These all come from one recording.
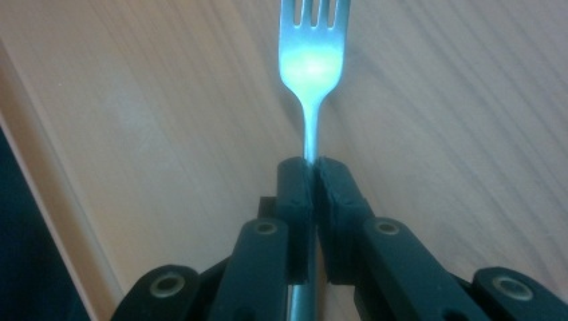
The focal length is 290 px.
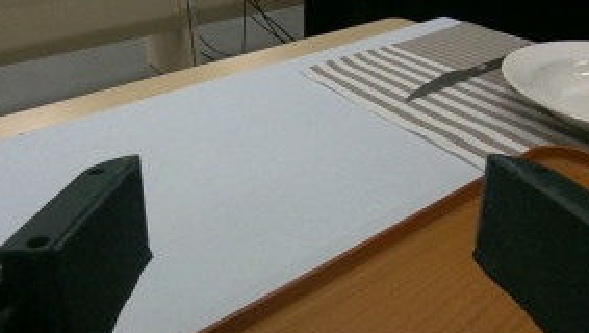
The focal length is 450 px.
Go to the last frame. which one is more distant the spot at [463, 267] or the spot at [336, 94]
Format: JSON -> {"answer": "spot at [336, 94]"}
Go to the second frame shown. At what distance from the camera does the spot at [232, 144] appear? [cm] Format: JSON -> {"answer_cm": 40}
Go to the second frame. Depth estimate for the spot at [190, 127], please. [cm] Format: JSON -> {"answer_cm": 42}
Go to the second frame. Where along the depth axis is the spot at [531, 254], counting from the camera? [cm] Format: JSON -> {"answer_cm": 9}
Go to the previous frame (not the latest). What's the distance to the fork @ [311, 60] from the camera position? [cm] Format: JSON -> {"answer_cm": 9}
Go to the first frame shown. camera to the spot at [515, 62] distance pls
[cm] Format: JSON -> {"answer_cm": 11}
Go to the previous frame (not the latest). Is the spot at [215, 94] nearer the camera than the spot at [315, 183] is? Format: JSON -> {"answer": false}
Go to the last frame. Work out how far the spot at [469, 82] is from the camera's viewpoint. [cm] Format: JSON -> {"answer_cm": 50}
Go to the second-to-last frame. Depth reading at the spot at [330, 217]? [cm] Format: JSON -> {"answer_cm": 8}
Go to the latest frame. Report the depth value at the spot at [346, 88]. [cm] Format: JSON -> {"answer_cm": 49}
